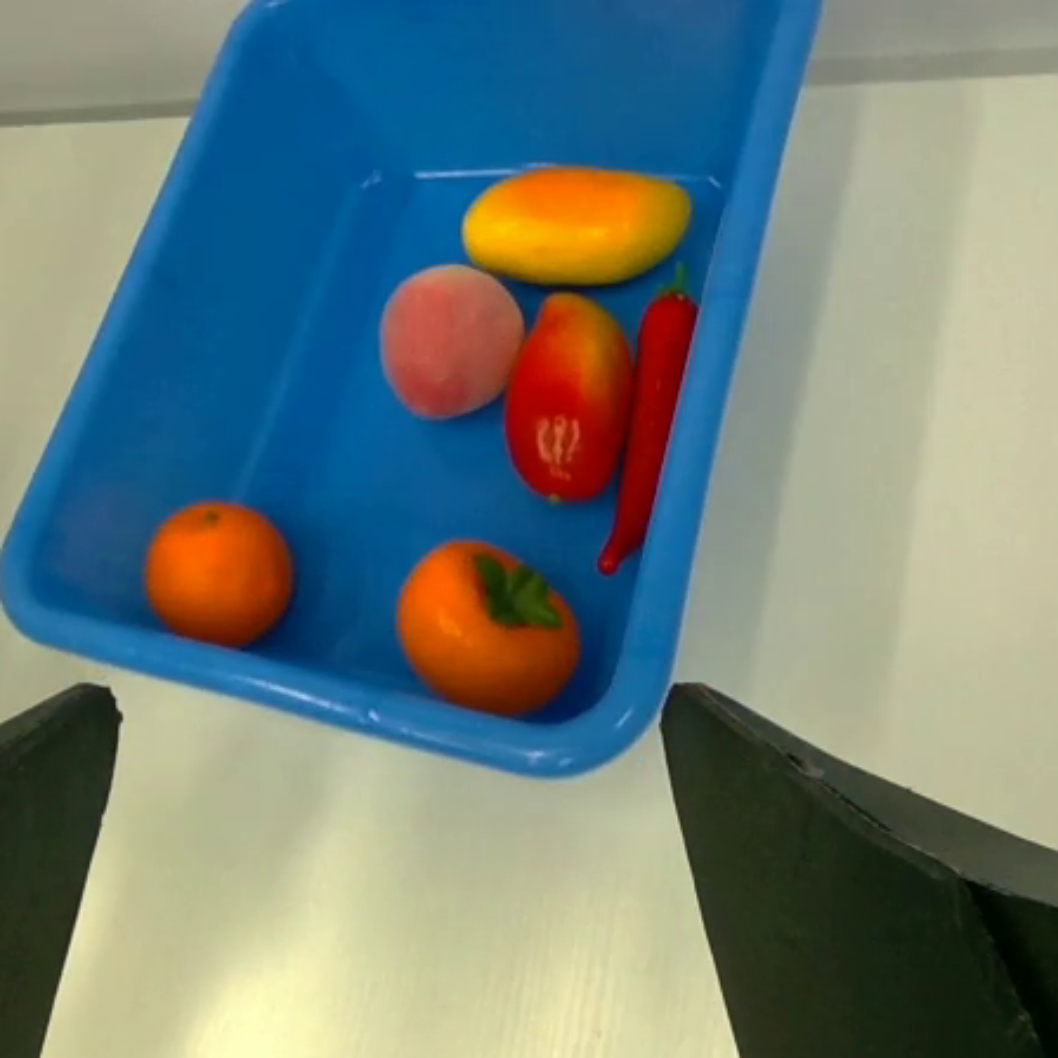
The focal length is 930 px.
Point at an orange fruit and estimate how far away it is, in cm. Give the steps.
Position in the image: (487, 631)
Endpoints: (406, 579), (563, 684)
Span in pixels = sqrt((563 - 406)^2 + (684 - 579)^2) = 189 px
Real span ≈ 8.4 cm
Depth = focal length * real span / span in pixels = 930 * 8.4 / 189 = 41.3 cm
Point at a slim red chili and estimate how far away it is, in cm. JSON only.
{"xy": [664, 331], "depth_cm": 46.0}
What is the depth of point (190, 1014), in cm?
45.5
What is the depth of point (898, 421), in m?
0.445
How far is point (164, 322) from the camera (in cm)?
48.2
